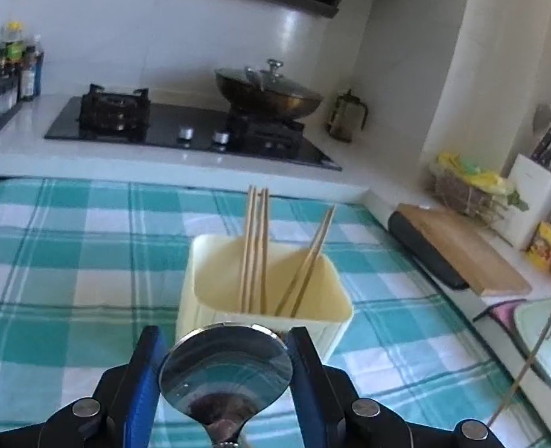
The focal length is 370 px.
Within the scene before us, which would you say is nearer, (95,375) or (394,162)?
(95,375)

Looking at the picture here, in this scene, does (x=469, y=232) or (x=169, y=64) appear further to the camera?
(x=169, y=64)

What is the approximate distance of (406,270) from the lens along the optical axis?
736 millimetres

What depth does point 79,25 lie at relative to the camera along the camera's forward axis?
95.5cm

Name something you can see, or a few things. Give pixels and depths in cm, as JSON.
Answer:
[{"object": "metal spoon", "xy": [227, 374], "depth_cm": 9.1}, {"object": "checked tablecloth", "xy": [34, 278], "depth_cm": 42.2}]

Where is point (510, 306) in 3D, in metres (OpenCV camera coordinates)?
(0.449, 0.145, 0.589)

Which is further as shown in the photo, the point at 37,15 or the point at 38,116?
the point at 37,15

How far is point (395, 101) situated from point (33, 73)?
45.59 inches

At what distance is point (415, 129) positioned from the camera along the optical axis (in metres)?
1.085

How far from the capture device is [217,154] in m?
0.842

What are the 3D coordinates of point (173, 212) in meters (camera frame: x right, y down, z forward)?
(-0.189, -0.023, 0.675)

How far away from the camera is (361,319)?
55.8 cm

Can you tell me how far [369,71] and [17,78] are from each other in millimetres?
1178

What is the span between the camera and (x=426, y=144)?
1.049m

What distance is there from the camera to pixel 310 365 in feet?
0.296

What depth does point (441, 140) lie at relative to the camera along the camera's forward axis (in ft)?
3.474

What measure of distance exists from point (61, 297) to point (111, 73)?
3.079ft

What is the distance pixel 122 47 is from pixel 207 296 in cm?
102.0
